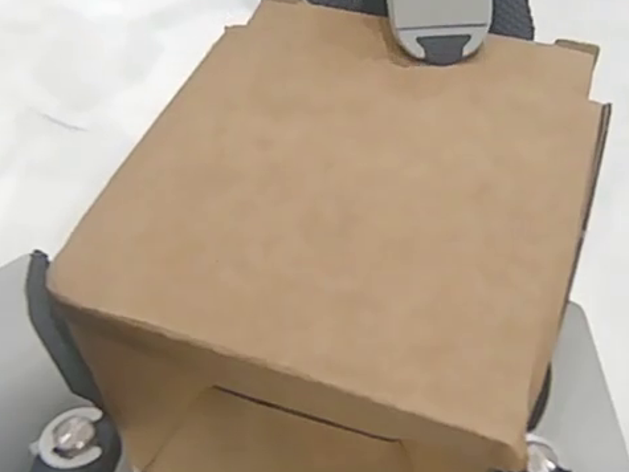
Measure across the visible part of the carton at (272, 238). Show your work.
Real span ≈ 7.8 cm
Edge pixels: (107, 187), (558, 326)
Apparent span = √((558 - 107)² + (326 - 187)²) = 472 px
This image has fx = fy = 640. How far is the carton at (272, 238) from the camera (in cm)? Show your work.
Distance from the camera = focal length · real span / apparent span = 640 · 7.8 / 472 = 10.6 cm
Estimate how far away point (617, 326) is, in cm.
22.0
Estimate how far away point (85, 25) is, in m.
0.26
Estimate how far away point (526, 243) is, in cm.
10.1
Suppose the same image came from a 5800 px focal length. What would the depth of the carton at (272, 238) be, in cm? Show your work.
Distance from the camera = focal length · real span / apparent span = 5800 · 7.8 / 472 = 95.8 cm
